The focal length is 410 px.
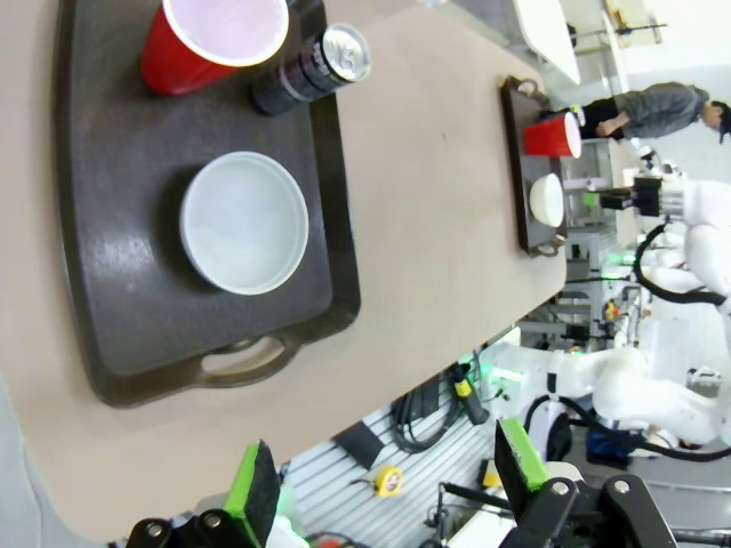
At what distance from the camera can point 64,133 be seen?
0.26m

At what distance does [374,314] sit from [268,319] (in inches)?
5.93

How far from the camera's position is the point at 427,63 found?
577 mm

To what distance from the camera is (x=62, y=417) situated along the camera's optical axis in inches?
10.24

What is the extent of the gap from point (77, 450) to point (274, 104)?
368 mm

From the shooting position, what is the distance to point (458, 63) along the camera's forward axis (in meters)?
0.63

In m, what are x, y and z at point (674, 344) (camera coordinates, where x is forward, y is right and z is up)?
(1.480, 1.438, -0.278)

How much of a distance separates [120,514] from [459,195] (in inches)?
24.31

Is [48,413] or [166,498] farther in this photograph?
[166,498]

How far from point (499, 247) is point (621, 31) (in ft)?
6.51

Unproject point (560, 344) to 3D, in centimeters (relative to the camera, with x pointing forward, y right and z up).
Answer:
(182.2, 97.8, -29.5)

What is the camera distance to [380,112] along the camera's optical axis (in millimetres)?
514

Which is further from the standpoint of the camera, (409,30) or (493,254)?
(493,254)

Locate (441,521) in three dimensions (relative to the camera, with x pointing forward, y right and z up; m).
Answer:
(0.841, 0.196, -0.553)

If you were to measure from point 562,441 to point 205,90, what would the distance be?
2.12 metres

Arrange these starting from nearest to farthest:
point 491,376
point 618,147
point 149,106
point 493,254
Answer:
point 149,106, point 493,254, point 491,376, point 618,147

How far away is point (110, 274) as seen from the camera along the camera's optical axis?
297mm

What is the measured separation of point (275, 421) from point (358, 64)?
37.3 centimetres

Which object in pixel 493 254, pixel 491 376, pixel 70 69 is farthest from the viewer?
pixel 491 376

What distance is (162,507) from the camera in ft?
1.06

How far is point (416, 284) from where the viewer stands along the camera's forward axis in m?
0.57

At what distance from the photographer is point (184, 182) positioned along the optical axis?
34.4 centimetres
